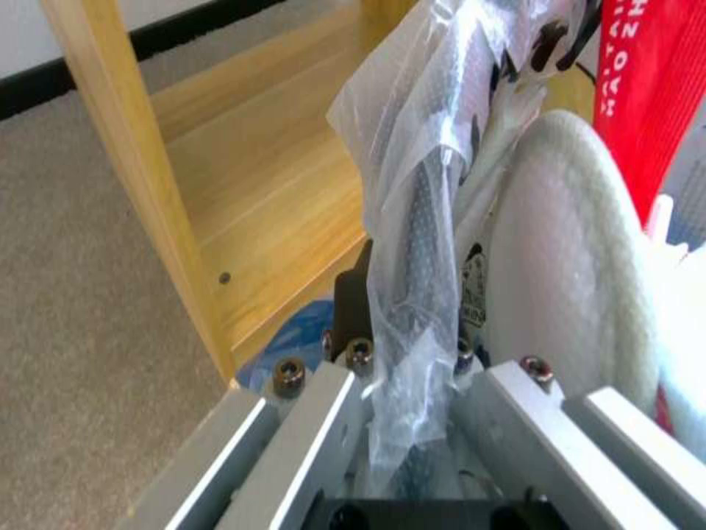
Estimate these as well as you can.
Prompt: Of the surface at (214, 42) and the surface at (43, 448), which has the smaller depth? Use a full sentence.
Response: Of the surface at (214, 42) and the surface at (43, 448), the one in front from the camera's view is the surface at (43, 448).

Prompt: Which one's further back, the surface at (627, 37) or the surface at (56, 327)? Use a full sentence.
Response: Measured from the camera, the farther of the surface at (627, 37) and the surface at (56, 327) is the surface at (56, 327).

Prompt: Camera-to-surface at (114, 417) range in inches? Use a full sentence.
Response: In camera coordinates, the surface at (114, 417) has a depth of 17.7 in.

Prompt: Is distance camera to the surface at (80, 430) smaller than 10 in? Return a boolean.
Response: false

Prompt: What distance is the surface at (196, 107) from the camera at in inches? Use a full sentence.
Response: The surface at (196, 107) has a depth from the camera of 22.1 in.

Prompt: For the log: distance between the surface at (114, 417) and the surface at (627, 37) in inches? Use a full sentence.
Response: The 3D distance between the surface at (114, 417) and the surface at (627, 37) comes to 21.7 in.

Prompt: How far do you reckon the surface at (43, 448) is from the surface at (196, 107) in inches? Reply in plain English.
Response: Straight-line distance, the surface at (43, 448) to the surface at (196, 107): 15.7 in.

